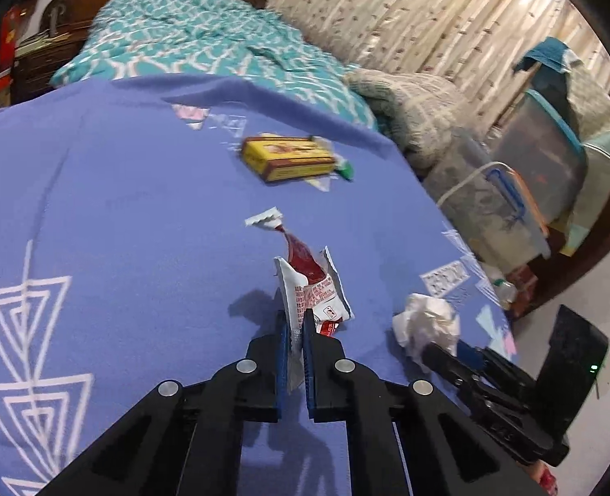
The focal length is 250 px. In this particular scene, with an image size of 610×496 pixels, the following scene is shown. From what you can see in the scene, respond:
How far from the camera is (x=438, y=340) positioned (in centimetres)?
16.5

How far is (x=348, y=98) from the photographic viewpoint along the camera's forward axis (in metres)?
0.67

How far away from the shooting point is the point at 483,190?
1.870 ft

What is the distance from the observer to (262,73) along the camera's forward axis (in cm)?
61.4

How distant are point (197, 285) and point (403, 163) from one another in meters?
0.56

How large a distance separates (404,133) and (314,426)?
0.77 meters

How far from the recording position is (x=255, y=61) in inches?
27.57

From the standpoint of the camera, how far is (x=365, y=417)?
0.05 metres

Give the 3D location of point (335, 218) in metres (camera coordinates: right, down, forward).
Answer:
(0.034, -0.033, 0.275)

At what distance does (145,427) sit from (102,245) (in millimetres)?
136

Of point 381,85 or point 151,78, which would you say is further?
point 381,85

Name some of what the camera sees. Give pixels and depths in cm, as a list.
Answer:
- red-and-white snack packet (313, 286): 14.0 cm

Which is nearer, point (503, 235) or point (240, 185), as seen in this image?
point (240, 185)

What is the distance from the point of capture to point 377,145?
20.42 inches

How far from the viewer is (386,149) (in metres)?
0.54

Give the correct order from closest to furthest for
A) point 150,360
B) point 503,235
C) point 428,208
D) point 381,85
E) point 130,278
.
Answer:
point 150,360 → point 130,278 → point 428,208 → point 503,235 → point 381,85

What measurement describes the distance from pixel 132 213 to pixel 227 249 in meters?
0.08

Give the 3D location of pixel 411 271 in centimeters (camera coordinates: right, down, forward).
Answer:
(13.0, 2.7, 28.5)
